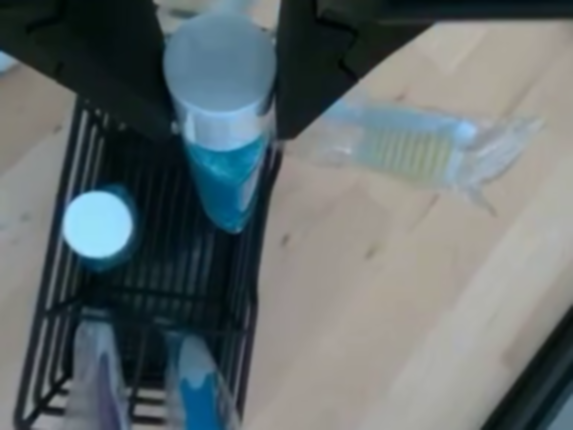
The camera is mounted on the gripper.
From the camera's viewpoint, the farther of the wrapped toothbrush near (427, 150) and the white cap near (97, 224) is the wrapped toothbrush.
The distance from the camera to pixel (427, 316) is 0.292 metres.
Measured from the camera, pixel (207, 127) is 0.095 metres away.
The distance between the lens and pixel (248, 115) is 0.093 metres.
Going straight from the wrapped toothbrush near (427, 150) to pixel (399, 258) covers 0.069 metres.
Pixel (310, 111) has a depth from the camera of 0.090 metres.
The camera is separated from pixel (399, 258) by 0.291 metres.
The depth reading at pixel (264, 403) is 0.266 metres.
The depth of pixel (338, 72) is 0.073 metres.
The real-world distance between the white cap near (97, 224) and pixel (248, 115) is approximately 0.086 metres.
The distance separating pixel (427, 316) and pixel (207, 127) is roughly 0.234 metres.
